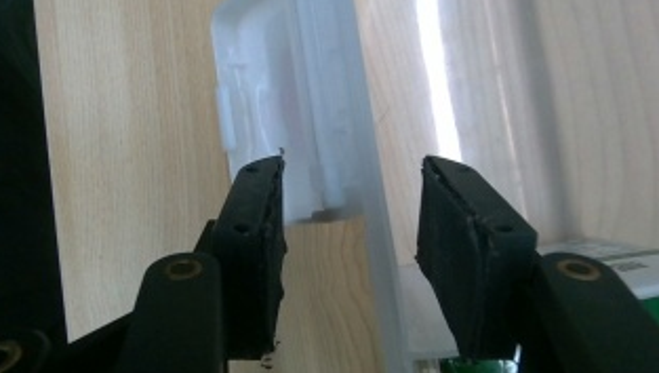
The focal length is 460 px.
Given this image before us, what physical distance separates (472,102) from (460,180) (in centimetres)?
10.6

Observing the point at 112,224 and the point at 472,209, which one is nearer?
the point at 472,209

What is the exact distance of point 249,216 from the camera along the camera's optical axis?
8.0 cm

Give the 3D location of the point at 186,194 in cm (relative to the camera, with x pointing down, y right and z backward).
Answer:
(0.3, -6.0, -18.9)

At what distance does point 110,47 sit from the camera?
19.1cm

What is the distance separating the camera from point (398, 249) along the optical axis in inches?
7.34

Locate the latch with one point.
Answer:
(285, 91)

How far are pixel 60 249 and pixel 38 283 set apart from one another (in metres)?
0.058

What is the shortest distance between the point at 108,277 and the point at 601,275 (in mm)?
180

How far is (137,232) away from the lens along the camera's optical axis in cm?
19.0

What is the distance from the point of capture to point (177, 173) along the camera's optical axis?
0.190 meters

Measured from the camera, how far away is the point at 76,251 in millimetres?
190

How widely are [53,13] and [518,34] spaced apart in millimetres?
199

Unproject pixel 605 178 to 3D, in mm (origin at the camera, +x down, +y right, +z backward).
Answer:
(-4, 110, -185)

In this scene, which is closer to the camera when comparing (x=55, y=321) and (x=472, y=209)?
(x=472, y=209)

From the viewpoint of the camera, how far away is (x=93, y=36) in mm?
191

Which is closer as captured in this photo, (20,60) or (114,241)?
(114,241)

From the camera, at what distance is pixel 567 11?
0.610 ft
